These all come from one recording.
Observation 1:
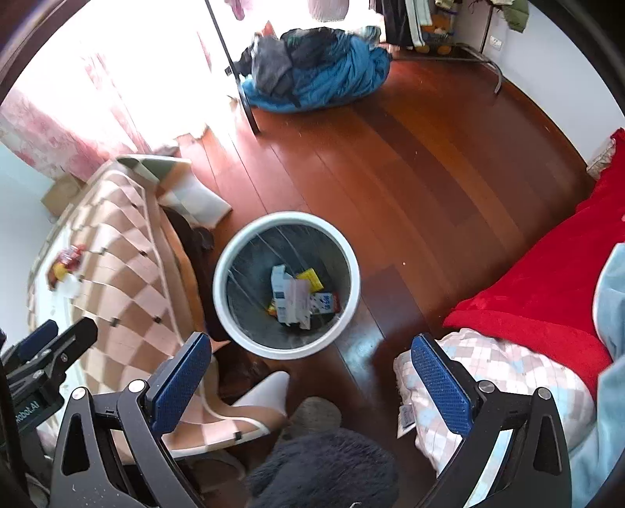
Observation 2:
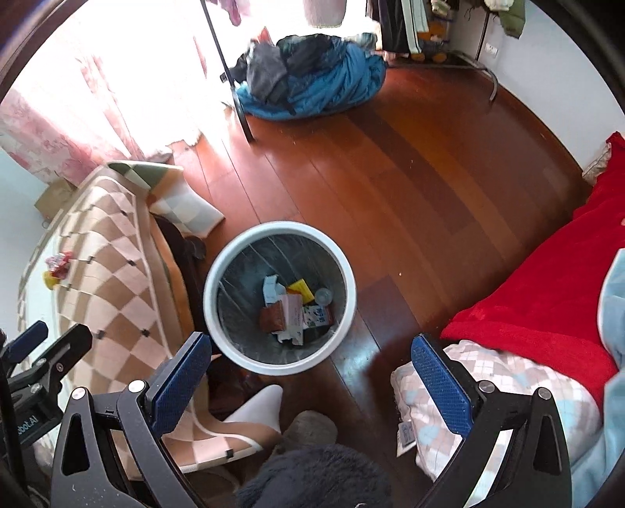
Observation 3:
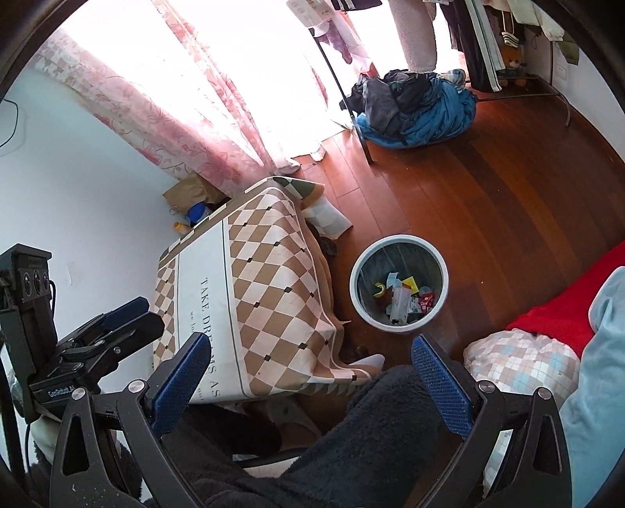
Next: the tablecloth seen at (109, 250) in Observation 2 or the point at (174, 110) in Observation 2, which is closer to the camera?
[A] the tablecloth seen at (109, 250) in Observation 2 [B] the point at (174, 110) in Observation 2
[A]
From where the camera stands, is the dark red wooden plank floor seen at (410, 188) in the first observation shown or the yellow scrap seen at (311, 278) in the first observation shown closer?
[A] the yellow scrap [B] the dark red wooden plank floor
[A]
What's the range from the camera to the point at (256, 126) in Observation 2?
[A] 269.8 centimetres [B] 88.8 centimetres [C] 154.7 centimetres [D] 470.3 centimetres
[B]
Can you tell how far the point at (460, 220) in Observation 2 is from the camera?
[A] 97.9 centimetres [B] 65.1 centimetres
[B]
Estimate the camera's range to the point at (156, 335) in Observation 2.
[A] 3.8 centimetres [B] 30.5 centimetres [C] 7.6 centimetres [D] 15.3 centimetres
[B]
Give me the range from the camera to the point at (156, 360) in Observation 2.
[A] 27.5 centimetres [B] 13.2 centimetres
[A]
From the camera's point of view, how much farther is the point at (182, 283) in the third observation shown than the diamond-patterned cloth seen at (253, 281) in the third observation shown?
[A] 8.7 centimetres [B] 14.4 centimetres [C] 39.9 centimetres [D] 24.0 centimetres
[B]
